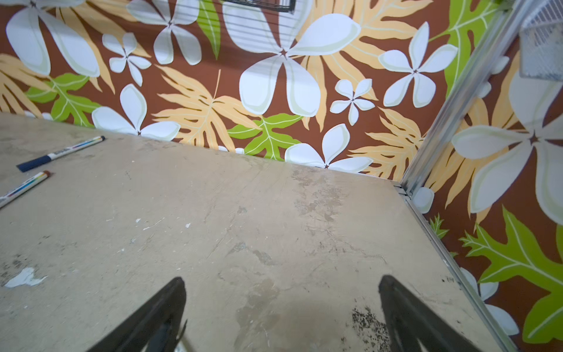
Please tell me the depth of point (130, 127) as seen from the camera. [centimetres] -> ~51.5 centimetres
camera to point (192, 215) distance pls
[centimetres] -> ~31.4 centimetres
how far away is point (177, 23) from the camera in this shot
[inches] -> ~15.4 inches
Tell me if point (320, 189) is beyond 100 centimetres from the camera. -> no
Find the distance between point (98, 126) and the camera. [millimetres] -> ~517 millimetres
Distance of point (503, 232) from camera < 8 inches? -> no
